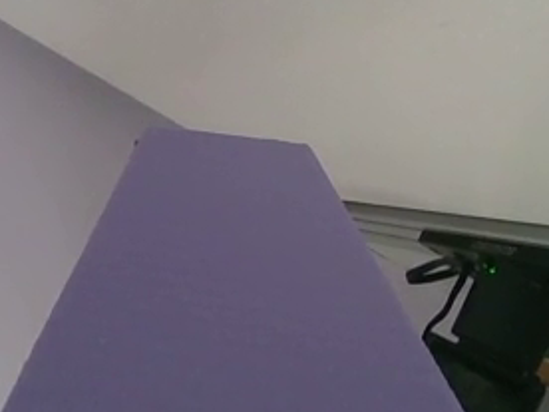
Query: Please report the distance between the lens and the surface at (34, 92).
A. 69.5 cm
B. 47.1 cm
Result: A
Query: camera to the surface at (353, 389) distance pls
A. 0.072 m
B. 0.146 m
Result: A
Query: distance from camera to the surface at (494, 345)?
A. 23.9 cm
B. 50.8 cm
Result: B
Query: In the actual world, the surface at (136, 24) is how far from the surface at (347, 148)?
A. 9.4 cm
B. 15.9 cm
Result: B
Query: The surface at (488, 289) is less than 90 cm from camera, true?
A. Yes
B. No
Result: A
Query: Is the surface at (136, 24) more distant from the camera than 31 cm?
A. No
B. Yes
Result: B
